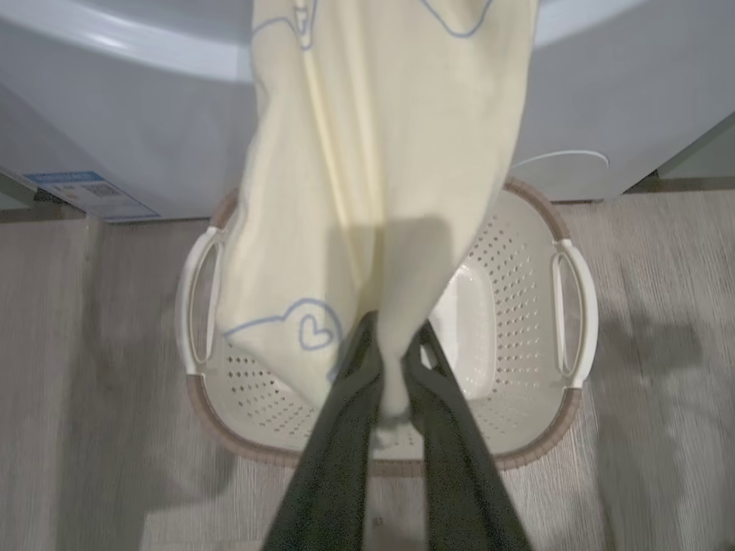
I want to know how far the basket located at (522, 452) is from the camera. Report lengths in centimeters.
25.6 cm
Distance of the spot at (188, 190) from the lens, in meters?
0.379 m
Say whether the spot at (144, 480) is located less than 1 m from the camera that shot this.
Yep
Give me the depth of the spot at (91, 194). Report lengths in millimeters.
384 mm
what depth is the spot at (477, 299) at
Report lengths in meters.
0.424 m
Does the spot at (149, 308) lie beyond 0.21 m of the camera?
Yep
